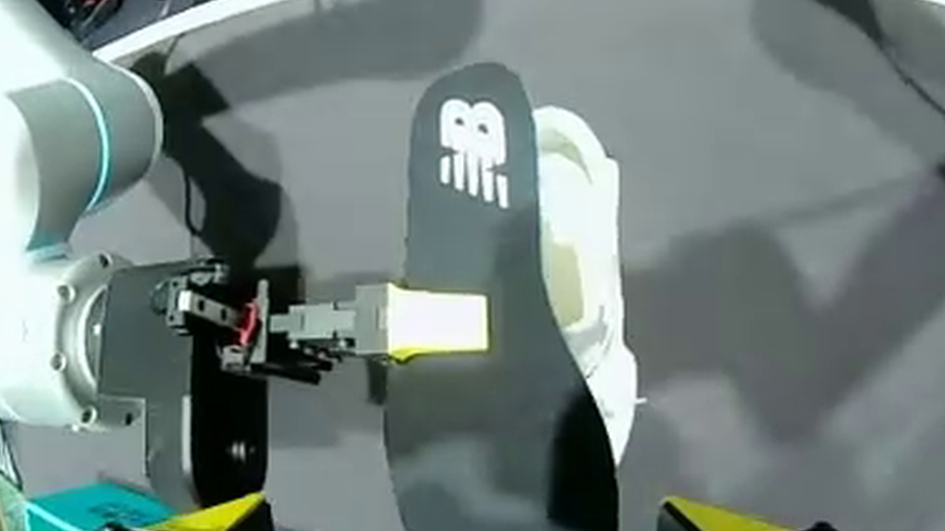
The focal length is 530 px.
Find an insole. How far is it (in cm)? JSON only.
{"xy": [497, 449], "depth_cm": 20.1}
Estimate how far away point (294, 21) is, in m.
0.526
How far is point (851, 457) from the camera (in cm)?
38.6
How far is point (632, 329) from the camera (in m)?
0.434
